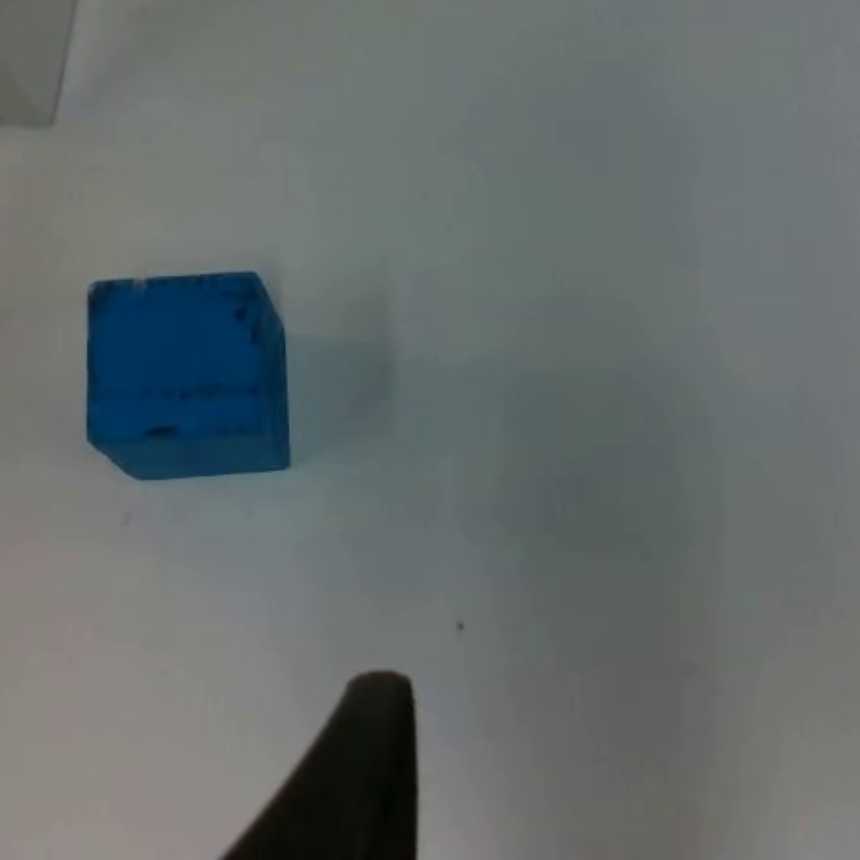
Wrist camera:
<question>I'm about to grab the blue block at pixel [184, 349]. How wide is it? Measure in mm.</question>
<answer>Roughly 61 millimetres.</answer>
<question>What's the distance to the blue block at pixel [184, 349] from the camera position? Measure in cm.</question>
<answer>Roughly 32.8 centimetres.</answer>
